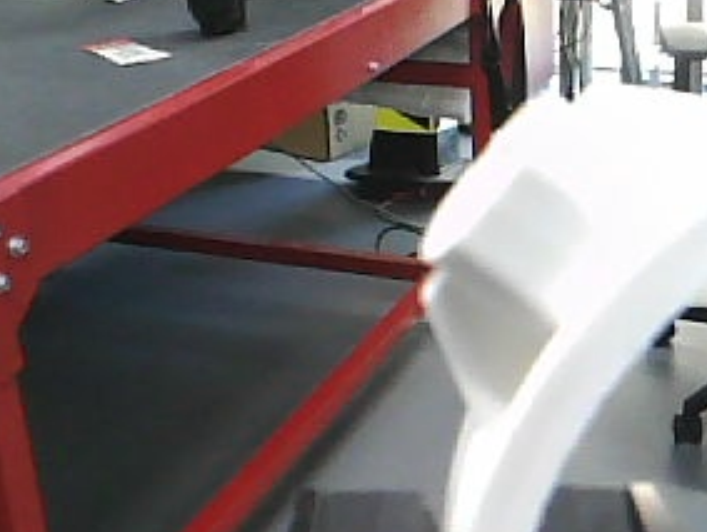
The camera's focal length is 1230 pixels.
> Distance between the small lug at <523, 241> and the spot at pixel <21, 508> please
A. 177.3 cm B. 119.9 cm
B.
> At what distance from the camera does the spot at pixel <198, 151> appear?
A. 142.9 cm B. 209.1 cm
A.
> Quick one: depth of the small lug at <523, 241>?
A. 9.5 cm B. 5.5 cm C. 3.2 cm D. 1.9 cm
A.
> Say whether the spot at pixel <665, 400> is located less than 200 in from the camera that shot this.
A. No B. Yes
B.
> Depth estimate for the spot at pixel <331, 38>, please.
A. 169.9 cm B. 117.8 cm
A.
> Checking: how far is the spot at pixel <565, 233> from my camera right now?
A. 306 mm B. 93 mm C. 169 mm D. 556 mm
B.
